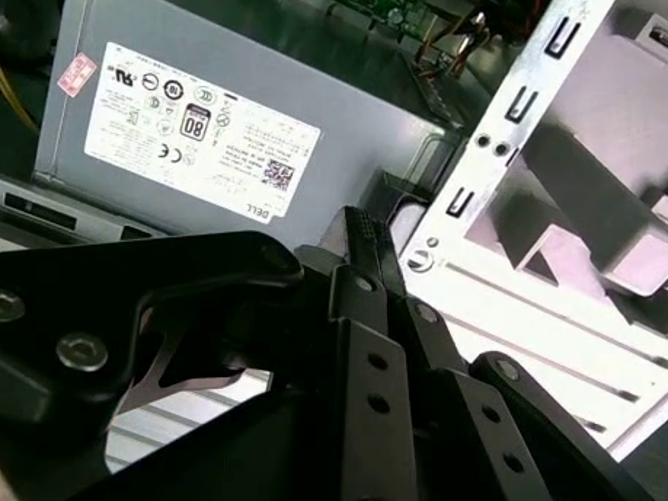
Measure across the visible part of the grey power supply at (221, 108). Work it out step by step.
Actual span ≈ 12.9 cm
Edges: (58, 46), (407, 179)
Span in the image = sqrt((407 - 58)^2 + (179 - 46)^2) = 373 px
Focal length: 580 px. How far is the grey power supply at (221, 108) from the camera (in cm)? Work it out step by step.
Depth = focal length * actual span / span in the image = 580 * 12.9 / 373 = 20.1 cm
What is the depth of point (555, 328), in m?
0.439
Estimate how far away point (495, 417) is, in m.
0.095
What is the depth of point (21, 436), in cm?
7.3
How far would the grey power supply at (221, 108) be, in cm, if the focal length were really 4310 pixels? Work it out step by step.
Depth = focal length * actual span / span in the image = 4310 * 12.9 / 373 = 149.1 cm
